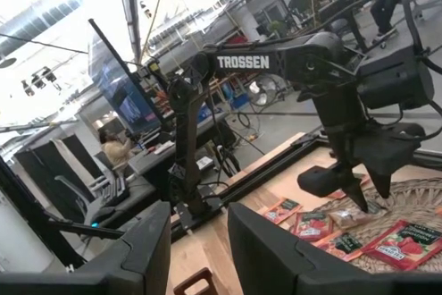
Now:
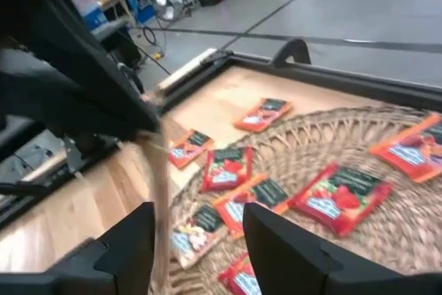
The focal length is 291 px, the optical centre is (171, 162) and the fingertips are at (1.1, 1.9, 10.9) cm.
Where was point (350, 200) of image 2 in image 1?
[414, 247]
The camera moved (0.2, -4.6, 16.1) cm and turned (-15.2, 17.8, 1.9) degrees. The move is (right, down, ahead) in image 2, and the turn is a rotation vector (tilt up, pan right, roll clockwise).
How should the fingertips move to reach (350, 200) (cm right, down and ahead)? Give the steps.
Match in image 1: (414, 247)
Lens distortion: small
With the camera's turn undone = (414, 247) rotated by (15.2, -17.8, -1.9) degrees = (285, 155)
Shift in x = 285 - 350 = -65 px
Pixels from centre = 285 - 171 = 114 px
Depth = (focal length × move right - pixels from centre × move ahead) / shift = (291 × 0.2 - 114 × 16.1) / (-65) = (58.2 - 1835.4) / (-65) = -1777.2 / (-65) = 27.3 cm
Right of the camera ≈ 16.9 cm
Down from the camera ≈ 3.7 cm
From the fingertips = (right, down, depth) - fingertips = (16.9, 3.7, 27.3) - (1.1, 1.9, 10.9) = (15.8, 1.8, 16.4) cm
Would closing now pinch that exact spot? no
